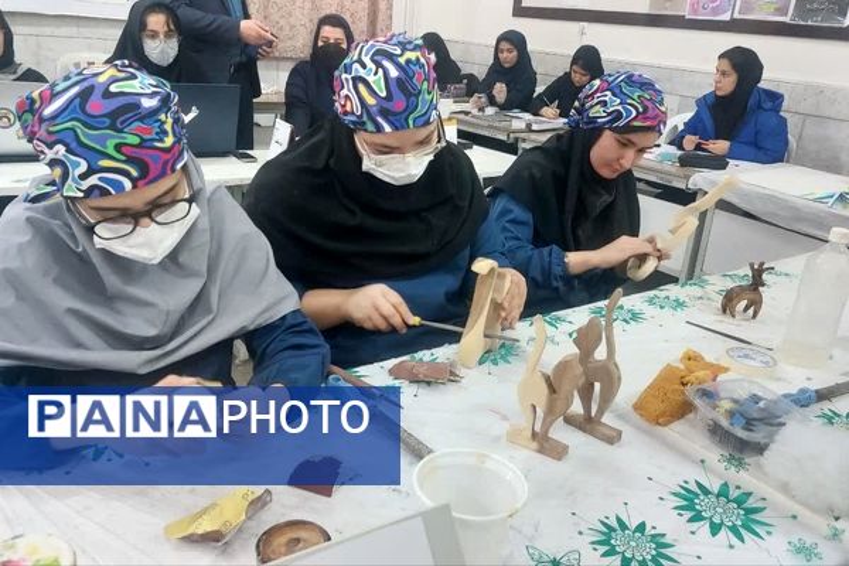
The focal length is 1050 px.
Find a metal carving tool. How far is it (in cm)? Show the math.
Position in the image: (460, 330)
Edge pixels: (413, 321), (520, 341)
Span in pixels = √((520 − 413)² + (341 − 321)²) = 109 px
Physical span ≈ 16.5 cm
Distance from the camera = focal length × physical span / span in pixels = 1050 × 16.5 / 109 = 158.9 cm
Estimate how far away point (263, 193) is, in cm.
183.0
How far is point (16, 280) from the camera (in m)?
1.40
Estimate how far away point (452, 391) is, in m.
1.50
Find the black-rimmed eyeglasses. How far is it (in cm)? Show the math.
Position in the image: (133, 220)
Edge pixels: (84, 224), (190, 208)
Span in pixels = √((190 − 84)² + (224 − 208)²) = 107 px
Physical span ≈ 14.7 cm
Distance from the camera = focal length × physical span / span in pixels = 1050 × 14.7 / 107 = 144.3 cm
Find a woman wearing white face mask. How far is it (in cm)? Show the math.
Position in the image: (379, 211)
Edge pixels: (368, 41), (388, 355)
Span in pixels = √((388 − 368)² + (355 − 41)²) = 315 px
Physical span ≈ 54.9 cm
Distance from the camera = focal length × physical span / span in pixels = 1050 × 54.9 / 315 = 183.0 cm
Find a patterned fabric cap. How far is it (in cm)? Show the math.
Position in the image: (104, 130)
Edge pixels: (24, 135), (184, 128)
Span in pixels = √((184 − 24)² + (135 − 128)²) = 160 px
Physical span ≈ 21.1 cm
Distance from the camera = focal length × physical span / span in pixels = 1050 × 21.1 / 160 = 138.5 cm
